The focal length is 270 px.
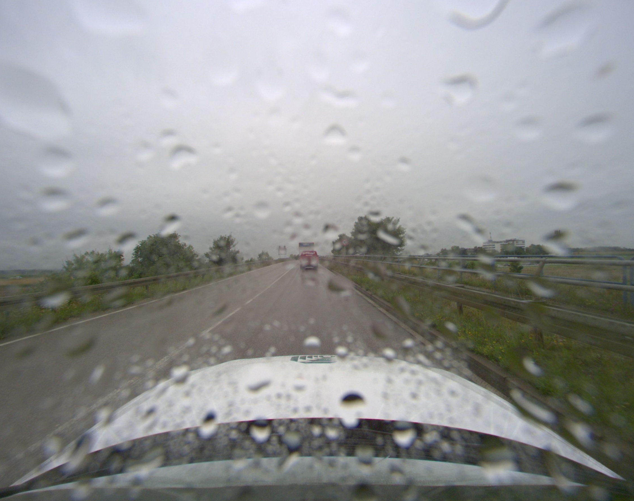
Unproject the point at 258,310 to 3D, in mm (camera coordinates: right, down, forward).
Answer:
(-1608, 1638, 7524)

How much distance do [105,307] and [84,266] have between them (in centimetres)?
958

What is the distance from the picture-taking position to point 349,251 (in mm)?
60706

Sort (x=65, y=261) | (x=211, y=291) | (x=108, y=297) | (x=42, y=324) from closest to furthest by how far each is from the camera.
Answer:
1. (x=42, y=324)
2. (x=108, y=297)
3. (x=211, y=291)
4. (x=65, y=261)

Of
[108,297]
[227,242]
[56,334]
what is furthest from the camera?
[227,242]

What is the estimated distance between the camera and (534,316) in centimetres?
359

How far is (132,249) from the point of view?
65.9ft

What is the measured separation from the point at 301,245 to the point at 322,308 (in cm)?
3772

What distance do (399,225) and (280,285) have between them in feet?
73.5

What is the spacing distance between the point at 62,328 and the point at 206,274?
1304 centimetres

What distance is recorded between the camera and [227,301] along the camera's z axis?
912 centimetres

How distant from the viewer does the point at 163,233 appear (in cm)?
2141

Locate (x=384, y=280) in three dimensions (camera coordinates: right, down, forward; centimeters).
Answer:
(283, 125, 1158)

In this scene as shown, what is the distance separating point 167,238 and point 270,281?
438 inches

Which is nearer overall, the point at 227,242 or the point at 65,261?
the point at 65,261

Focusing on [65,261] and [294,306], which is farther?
[65,261]

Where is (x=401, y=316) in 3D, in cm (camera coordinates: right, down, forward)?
(199, 154, 649)

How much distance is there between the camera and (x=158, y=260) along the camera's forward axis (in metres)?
20.4

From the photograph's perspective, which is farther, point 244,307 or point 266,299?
point 266,299

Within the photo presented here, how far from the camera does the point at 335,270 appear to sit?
23315 mm

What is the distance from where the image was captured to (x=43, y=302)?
6621mm

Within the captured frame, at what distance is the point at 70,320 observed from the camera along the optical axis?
689cm

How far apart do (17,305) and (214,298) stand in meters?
4.84
